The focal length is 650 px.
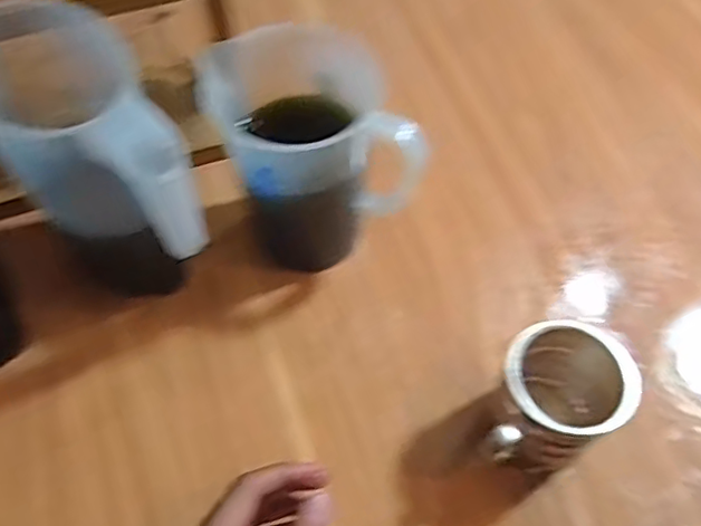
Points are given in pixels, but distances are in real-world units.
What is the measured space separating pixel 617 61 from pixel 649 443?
40.7cm

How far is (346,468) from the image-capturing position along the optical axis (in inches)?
18.24

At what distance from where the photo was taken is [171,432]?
0.480m

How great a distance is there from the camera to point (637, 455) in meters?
0.466

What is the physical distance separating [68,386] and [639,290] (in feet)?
1.512

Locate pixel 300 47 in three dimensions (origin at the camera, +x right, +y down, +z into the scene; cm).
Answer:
(-3.6, -15.3, 46.6)

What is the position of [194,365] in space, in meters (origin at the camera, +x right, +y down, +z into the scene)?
(-0.123, 0.081, 0.508)

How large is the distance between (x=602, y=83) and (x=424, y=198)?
0.785 feet

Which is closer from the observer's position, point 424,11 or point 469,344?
point 469,344

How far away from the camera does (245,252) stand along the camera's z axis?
0.553m

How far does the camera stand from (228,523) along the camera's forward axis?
351mm

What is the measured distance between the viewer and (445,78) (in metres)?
0.677

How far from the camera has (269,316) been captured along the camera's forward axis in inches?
20.71

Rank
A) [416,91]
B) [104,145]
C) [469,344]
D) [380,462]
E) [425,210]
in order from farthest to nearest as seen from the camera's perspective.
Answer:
[416,91] → [425,210] → [469,344] → [380,462] → [104,145]

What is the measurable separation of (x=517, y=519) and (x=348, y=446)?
4.89 inches

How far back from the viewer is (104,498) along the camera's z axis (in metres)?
0.455

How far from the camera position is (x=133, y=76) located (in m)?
0.398

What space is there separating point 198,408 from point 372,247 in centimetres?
19.6

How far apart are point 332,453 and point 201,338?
0.141 m

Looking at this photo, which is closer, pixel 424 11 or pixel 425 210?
pixel 425 210

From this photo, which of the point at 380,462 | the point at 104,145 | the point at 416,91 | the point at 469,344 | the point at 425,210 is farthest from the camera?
the point at 416,91

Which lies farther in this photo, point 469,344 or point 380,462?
point 469,344

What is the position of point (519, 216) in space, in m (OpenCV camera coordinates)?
(0.149, -0.041, 0.587)
